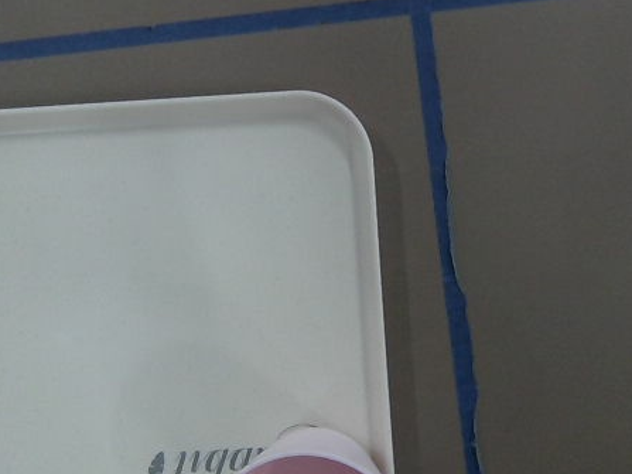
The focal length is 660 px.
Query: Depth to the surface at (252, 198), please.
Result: 31.9 cm
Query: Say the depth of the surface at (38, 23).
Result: 33.4 cm
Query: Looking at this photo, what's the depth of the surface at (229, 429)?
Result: 31.2 cm
